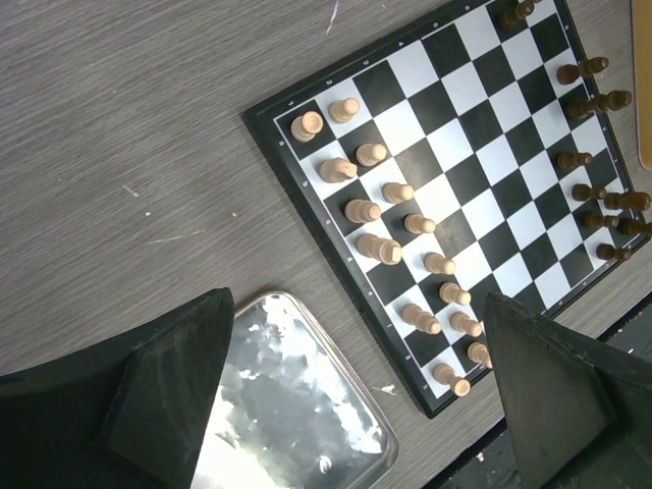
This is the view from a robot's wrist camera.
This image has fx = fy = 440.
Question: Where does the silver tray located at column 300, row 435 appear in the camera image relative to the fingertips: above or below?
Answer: Below.

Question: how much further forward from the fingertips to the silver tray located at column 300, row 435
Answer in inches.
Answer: Roughly 1.0in.

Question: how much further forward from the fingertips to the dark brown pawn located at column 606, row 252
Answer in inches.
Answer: Roughly 6.7in.

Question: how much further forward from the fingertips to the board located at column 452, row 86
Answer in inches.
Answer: Roughly 9.1in.

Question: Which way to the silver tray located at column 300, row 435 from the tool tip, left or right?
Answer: Left.

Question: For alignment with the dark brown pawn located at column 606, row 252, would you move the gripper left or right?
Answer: Right.

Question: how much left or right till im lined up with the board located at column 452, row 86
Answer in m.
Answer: 0.072m to the right.

